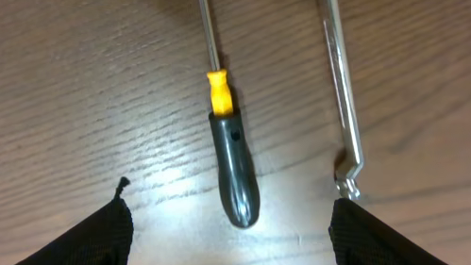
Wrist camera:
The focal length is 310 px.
fingertip plane to the yellow-handled screwdriver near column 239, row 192 (m)	0.07
